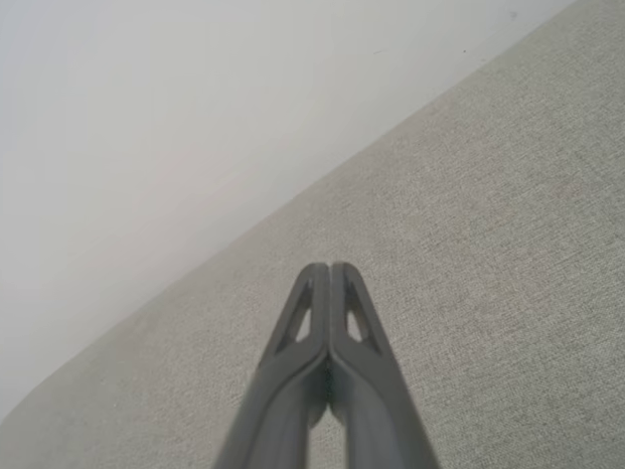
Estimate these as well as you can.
From the viewpoint of this photo, pixel (152, 426) is 34.5 cm away.
From the viewpoint of this photo, pixel (540, 414) is 18.1 cm away.
From the viewpoint of this photo, pixel (61, 425) is 45.9 cm away.
From the viewpoint of this photo, pixel (323, 8) is 51.8 cm away.
From the viewpoint of this photo, pixel (237, 275) is 41.7 cm away.
From the viewpoint of this photo, pixel (342, 192) is 39.6 cm away.
